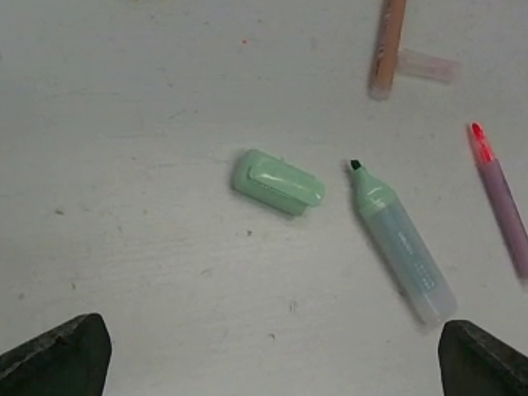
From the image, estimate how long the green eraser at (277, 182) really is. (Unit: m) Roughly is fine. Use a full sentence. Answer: From one end to the other, the green eraser at (277, 182) is roughly 0.05 m.
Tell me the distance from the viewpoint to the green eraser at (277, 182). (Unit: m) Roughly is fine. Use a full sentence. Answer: Seen from the camera, the green eraser at (277, 182) lies at a depth of 0.31 m.
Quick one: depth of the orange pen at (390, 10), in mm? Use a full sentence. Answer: The distance between the lens and the orange pen at (390, 10) is 361 mm.
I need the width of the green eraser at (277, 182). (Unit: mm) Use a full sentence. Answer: The physical width of the green eraser at (277, 182) comes out to 24 mm.
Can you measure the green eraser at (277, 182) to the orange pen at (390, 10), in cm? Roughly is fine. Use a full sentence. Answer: The straight-line distance between the green eraser at (277, 182) and the orange pen at (390, 10) is 14 cm.
